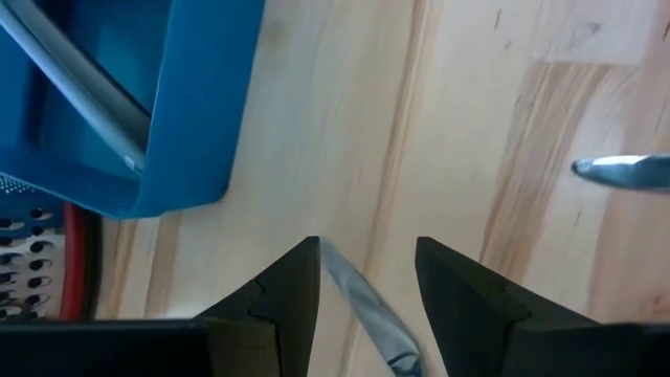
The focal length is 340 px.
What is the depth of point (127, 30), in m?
0.277
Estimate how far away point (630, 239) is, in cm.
13.9
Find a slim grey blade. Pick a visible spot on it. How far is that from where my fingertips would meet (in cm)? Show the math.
Where the fingertips would meet: pixel (369, 251), depth ≈ 11.0 cm
Slim grey blade: pixel (361, 308), depth ≈ 18.6 cm
Ahead = object depth - fingertip depth = 18.6 - 11.0 = 7.6 cm
Right of the fingertips ≈ 0.3 cm
Down from the fingertips ≈ 4.5 cm
Straight-line distance = √(ahead² + right² + down²) = √(7.6² + 0.3² + 4.5²) = 8.8 cm
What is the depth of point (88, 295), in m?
0.273
